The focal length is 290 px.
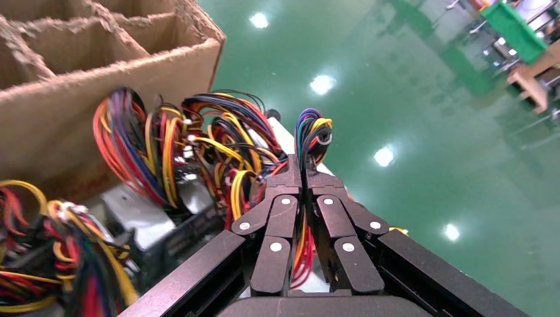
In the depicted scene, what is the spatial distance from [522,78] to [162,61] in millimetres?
6166

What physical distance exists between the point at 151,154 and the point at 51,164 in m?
0.149

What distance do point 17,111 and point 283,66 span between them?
2005 mm

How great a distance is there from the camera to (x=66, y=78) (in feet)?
0.809

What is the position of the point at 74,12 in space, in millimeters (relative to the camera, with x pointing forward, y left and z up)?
(344, 250, 180)

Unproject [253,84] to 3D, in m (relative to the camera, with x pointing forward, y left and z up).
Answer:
(1.867, 0.183, 0.502)

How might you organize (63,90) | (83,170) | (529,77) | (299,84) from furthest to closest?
1. (529,77)
2. (299,84)
3. (83,170)
4. (63,90)

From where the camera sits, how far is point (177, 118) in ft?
0.964

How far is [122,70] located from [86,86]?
35 millimetres

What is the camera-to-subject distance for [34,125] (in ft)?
0.826

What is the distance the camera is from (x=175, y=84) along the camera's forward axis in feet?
1.159

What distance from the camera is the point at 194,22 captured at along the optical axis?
0.379 metres

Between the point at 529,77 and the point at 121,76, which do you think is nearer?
the point at 121,76

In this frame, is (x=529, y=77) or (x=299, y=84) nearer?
(x=299, y=84)

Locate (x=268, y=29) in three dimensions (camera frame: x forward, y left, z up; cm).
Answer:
(224.9, 10.7, 103.6)

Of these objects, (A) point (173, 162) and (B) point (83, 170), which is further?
(B) point (83, 170)

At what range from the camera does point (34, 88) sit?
23.0 centimetres

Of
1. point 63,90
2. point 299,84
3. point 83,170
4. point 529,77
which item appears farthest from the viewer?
point 529,77

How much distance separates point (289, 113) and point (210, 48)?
1.548 m

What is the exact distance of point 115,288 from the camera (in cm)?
15.8

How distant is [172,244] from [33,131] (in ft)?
0.528

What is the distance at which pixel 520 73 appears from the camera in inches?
189.05

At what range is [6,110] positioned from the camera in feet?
0.734
